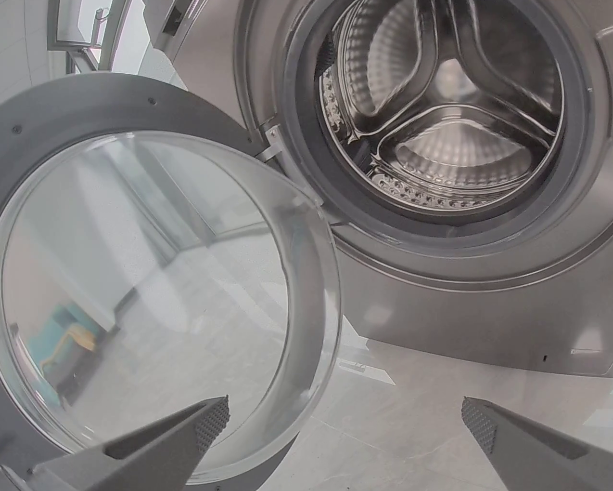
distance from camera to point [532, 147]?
around 13.3 inches
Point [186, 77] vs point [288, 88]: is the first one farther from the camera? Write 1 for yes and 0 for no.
1
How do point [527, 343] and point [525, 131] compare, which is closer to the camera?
point [527, 343]
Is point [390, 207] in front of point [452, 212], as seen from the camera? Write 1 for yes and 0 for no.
0
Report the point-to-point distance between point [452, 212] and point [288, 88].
around 10.3 inches
